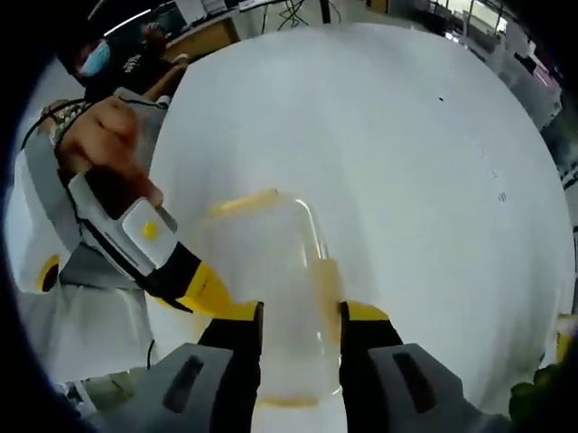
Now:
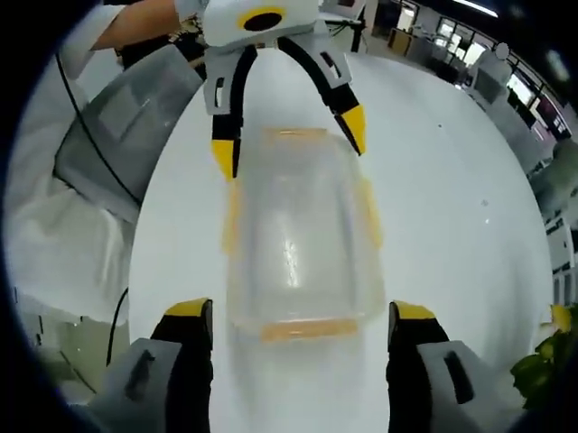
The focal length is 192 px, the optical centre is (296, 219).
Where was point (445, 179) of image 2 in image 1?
[454, 184]
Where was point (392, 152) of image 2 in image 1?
[382, 165]
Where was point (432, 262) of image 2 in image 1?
[429, 305]
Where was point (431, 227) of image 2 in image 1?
[431, 263]
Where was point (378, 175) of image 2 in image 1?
[364, 208]
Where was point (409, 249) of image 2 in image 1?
[401, 298]
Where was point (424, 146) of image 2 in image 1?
[424, 141]
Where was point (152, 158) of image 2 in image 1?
hidden
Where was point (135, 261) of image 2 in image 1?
[153, 326]
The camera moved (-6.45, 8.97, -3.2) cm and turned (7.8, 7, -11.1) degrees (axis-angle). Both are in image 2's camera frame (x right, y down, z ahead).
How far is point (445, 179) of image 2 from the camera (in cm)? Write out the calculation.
In image 1: (454, 184)
Lens distortion: too large to triangulate
Depth ≈ 24.9 cm
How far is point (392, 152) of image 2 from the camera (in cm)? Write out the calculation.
In image 1: (382, 165)
Lens distortion: too large to triangulate
Depth ≈ 26.4 cm
